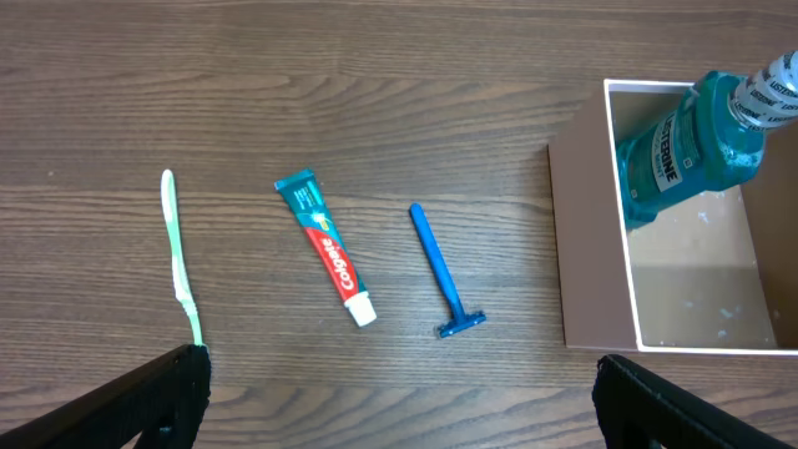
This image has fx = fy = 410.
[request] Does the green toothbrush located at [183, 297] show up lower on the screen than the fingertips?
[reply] no
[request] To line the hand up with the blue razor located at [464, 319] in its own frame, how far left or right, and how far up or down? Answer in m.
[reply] right by 0.052 metres, down by 0.141 metres
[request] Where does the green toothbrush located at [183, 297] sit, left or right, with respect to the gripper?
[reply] left
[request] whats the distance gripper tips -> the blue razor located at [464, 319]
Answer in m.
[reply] 0.243 metres
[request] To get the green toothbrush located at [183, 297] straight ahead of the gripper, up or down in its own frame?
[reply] down
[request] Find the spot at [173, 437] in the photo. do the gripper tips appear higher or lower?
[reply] higher
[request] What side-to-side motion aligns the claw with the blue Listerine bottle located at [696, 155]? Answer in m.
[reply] right by 0.189 metres
